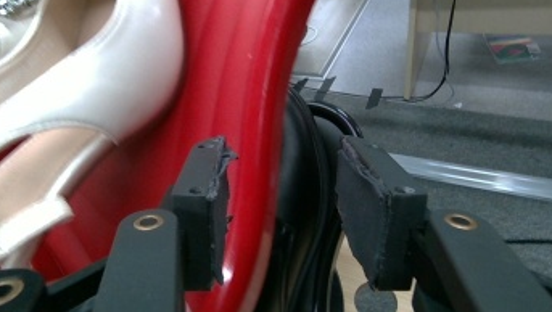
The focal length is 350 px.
Tell me the distance from the viewpoint to the point at (74,295). (in m) Leave out the unit. 0.06
depth from camera for the point at (527,206)
(in m) Leave out the unit. 1.17
Compare the depth of the point at (407,66) and the point at (337,283); which is closer to the camera? point at (337,283)
Is the point at (551,145) less than 0.6 meters out from the lens? True or false? False
distance from the point at (527,206) to the point at (337,283) in m? Leave out the unit. 1.02
